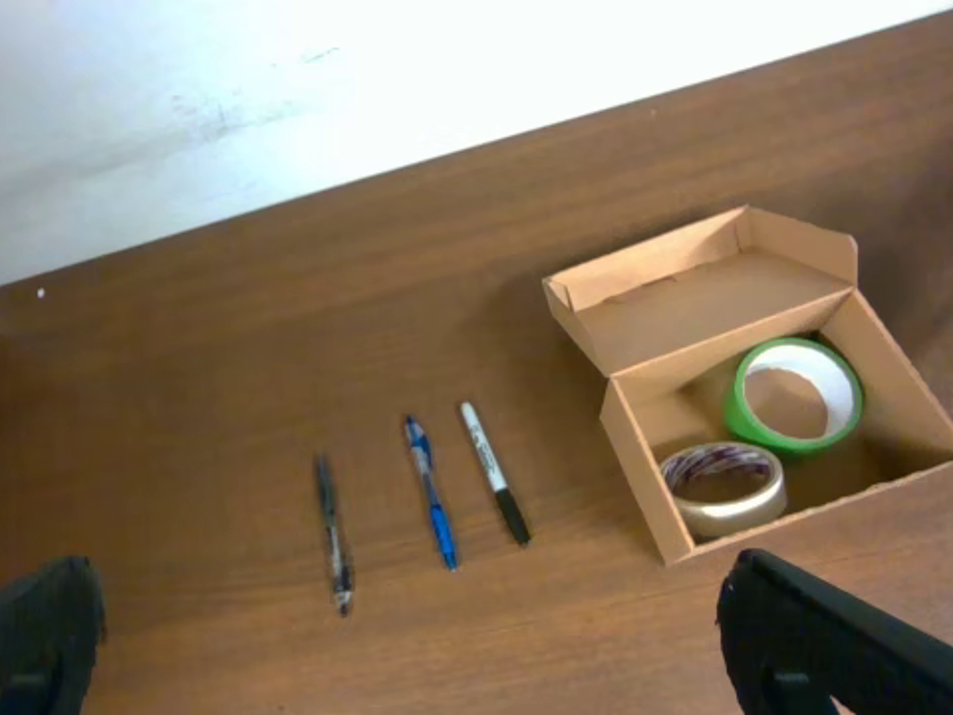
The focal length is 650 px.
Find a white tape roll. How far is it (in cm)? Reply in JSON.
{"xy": [717, 459], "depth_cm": 51.8}
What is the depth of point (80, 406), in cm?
68.5
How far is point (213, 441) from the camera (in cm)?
63.6
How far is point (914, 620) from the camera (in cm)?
46.7
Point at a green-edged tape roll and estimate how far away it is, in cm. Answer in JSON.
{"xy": [797, 356], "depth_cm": 52.0}
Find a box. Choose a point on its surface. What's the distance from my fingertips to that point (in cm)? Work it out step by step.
Where the fingertips would meet: pixel (414, 586), depth: about 9.5 cm
Box: pixel (739, 281), depth: about 53.8 cm
Forward = object depth - fingertip depth = 53.8 - 9.5 = 44.3 cm
Right of the fingertips: about 26.8 cm
Down from the fingertips: about -9.8 cm
Total distance = sqrt(forward^2 + right^2 + down^2) = sqrt(44.3^2 + 26.8^2 + (-9.8)^2) = 52.7 cm
